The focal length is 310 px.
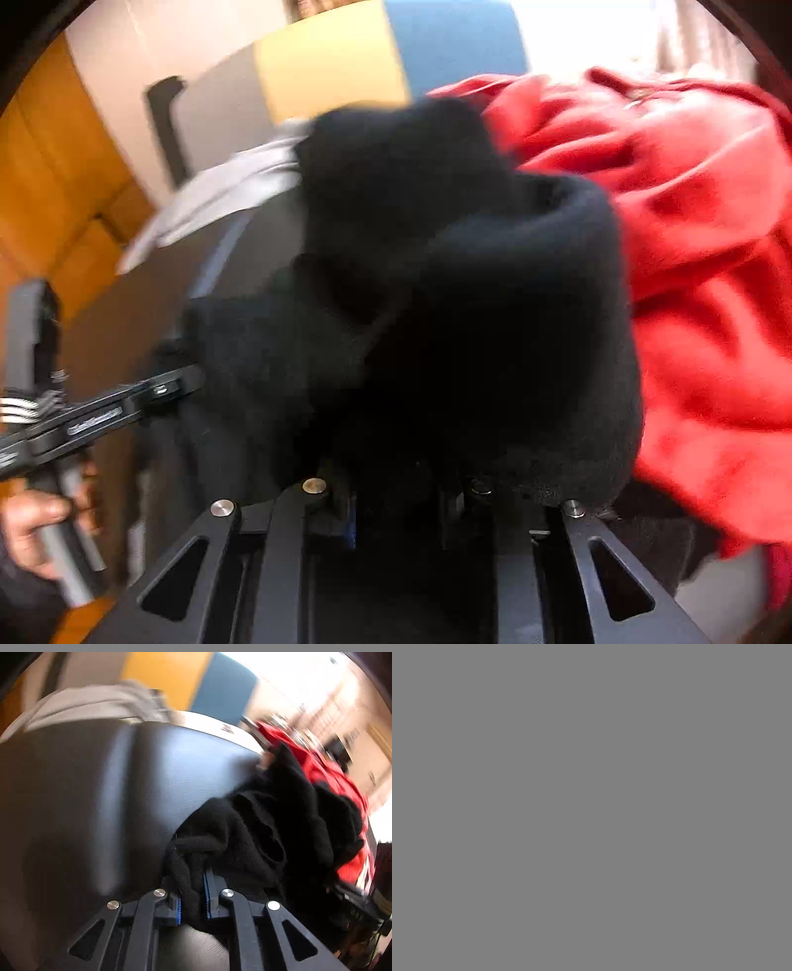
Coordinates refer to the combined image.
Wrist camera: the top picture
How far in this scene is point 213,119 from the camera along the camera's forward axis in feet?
1.979

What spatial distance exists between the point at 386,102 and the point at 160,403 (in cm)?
79.8

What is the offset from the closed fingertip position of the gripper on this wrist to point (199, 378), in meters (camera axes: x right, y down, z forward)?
(-0.114, -0.017, 0.020)

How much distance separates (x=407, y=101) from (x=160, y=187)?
1.158 metres

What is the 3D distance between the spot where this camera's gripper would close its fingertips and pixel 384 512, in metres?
0.040

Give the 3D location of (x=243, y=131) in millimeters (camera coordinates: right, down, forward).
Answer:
(-444, -621, 645)

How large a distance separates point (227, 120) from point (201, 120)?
0.349ft

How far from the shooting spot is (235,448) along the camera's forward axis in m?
0.124

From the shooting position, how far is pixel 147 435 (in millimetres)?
133

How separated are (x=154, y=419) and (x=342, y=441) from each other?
12.9 centimetres

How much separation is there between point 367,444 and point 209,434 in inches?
3.42

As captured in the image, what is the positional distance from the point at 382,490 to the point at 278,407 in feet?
0.199

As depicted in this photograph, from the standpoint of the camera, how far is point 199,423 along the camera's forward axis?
13.4 cm

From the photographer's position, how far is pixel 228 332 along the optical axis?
6.21 inches

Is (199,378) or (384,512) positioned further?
(199,378)

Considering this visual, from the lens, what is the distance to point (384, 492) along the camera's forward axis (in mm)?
100

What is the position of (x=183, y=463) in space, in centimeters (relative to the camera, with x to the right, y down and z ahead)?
(-11.1, 6.2, 12.3)

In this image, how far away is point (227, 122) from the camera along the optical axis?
2.013 feet

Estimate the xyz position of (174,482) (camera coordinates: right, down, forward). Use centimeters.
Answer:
(-11.8, 7.3, 11.9)

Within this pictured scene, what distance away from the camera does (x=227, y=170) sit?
52.5cm

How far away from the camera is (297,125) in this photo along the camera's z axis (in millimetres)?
538
